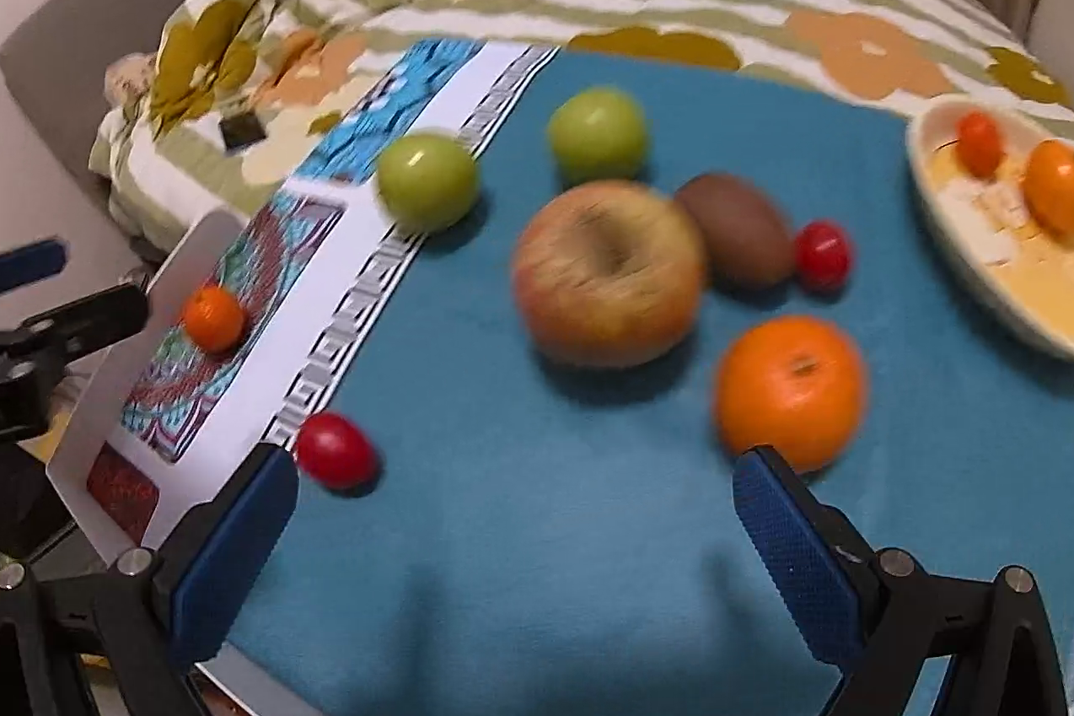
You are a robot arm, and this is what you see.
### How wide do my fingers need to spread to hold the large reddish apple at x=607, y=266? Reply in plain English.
That'd be about 6.9 centimeters.

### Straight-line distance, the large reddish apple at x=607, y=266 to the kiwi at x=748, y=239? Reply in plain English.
Around 7.2 centimeters, point to point.

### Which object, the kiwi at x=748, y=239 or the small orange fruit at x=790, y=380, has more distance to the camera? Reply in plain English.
I'd go with the kiwi.

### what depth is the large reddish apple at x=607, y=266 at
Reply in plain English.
About 17.0 centimeters.

